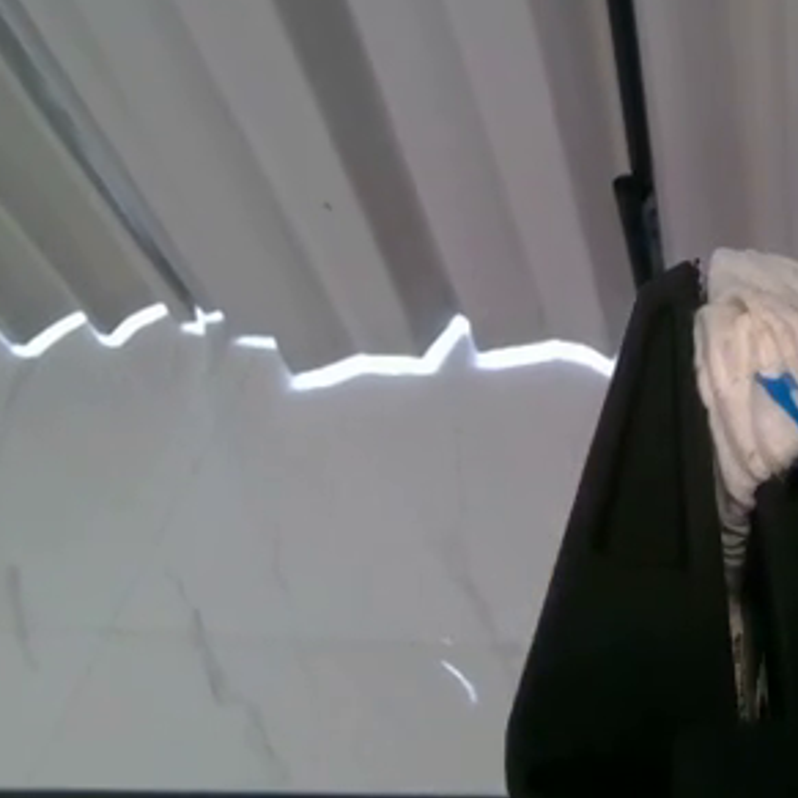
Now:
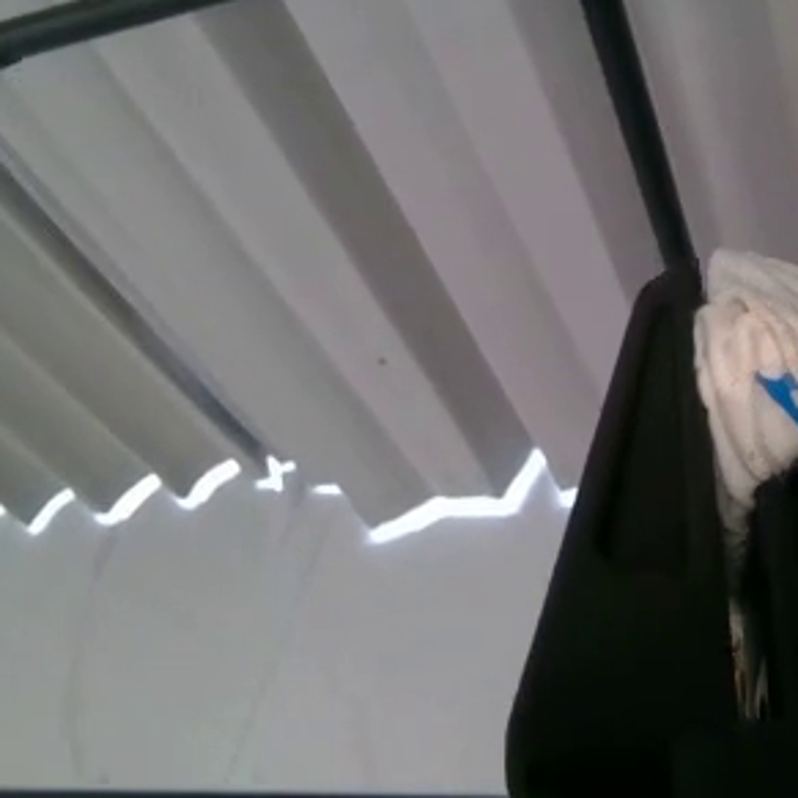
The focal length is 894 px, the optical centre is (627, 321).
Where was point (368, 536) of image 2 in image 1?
[289, 385]
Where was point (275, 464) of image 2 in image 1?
[202, 313]
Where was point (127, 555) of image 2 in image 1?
[40, 390]
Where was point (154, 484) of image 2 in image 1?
[79, 320]
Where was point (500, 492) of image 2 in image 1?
[421, 352]
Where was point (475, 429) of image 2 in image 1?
[406, 285]
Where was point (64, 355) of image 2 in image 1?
[7, 175]
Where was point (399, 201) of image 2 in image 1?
[366, 46]
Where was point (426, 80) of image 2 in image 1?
out of view
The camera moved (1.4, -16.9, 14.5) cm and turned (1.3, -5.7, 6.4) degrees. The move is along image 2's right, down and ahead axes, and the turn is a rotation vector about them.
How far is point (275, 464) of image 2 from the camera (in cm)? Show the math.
Match in image 1: (202, 313)
Lens distortion: small
With the camera's turn undone = (202, 313) rotated by (-1.3, 5.7, -6.4) degrees = (309, 374)
Shift in y = 374 - 464 = -90 px
Pixels from centre = 374 - 321 = 53 px
Depth = (focal length * move down - pixels from centre * move ahead) / shift = (894 * (-16.9) - 53 * 14.5) / (-90) = (-15108.6 - 768.5) / (-90) = -15877.1 / (-90) = 176.4 cm
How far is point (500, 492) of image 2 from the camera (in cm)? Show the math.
Match in image 1: (421, 352)
Lens distortion: small
With the camera's turn undone = (421, 352) rotated by (-1.3, 5.7, -6.4) degrees = (518, 389)
Shift in y = 389 - 492 = -103 px
Pixels from centre = 389 - 321 = 68 px
Depth = (focal length * move down - pixels from centre * move ahead) / shift = (894 * (-16.9) - 68 * 14.5) / (-103) = (-15108.6 - 986) / (-103) = -16094.6 / (-103) = 156.3 cm
